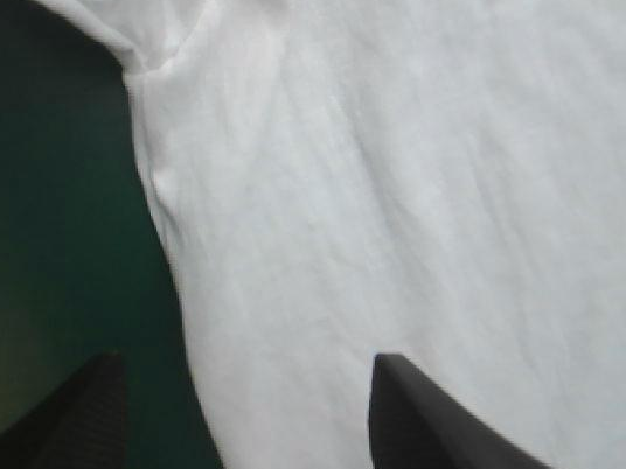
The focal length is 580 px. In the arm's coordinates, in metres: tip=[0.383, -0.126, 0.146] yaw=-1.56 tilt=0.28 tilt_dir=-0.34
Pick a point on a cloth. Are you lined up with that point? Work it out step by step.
Cloth: pixel (383, 172)
Where the gripper would land: (233, 324)
Error right in the picture ≈ 0.049 m
Error up in the picture ≈ 0.045 m
Picture right, in the arm's axes = (cos(yaw), sin(yaw)) = (cos(-1.56), sin(-1.56)) = (0.011, -1.000)
Picture up, in the arm's axes = (-sin(yaw), cos(yaw)) = (1.000, 0.011)
Move = error right * picture right + error up * picture up = 0.049 * (0.011, -1.000) + 0.045 * (1.000, 0.011) = (0.046, -0.049) m
New position = tip + move = (0.383, -0.126) + (0.046, -0.049) = (0.429, -0.175) m
Distance to move = sqrt(0.046^2 + (-0.049)^2) = 0.067 m
Lined up (within 0.02 m)? 0.067 >= 0.02, so no
